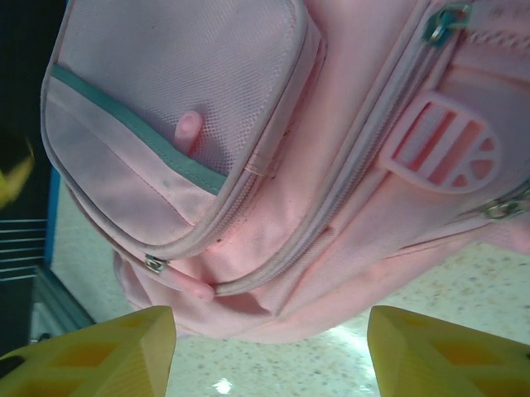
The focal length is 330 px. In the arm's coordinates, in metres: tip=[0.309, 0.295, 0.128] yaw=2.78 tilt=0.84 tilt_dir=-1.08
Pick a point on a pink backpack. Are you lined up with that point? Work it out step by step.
Pink backpack: at (277, 159)
Going straight down, the gripper lands at: (381, 278)
Gap right in the picture ≈ -0.029 m
Gap up in the picture ≈ 0.057 m
Picture right, in the arm's axes = (cos(yaw), sin(yaw)) = (cos(2.78), sin(2.78)) = (-0.935, 0.354)
Picture up, in the arm's axes = (-sin(yaw), cos(yaw)) = (-0.354, -0.935)
Move = gap right × picture right + gap up × picture up = -0.029 × (-0.935, 0.354) + 0.057 × (-0.354, -0.935) = (0.007, -0.064) m
New position = tip + move = (0.309, 0.295) + (0.007, -0.064) = (0.316, 0.231) m
Distance to move = √(0.007² + (-0.064)²) = 0.064 m
Lined up (within 0.02 m)? 0.064 ≥ 0.02, so no
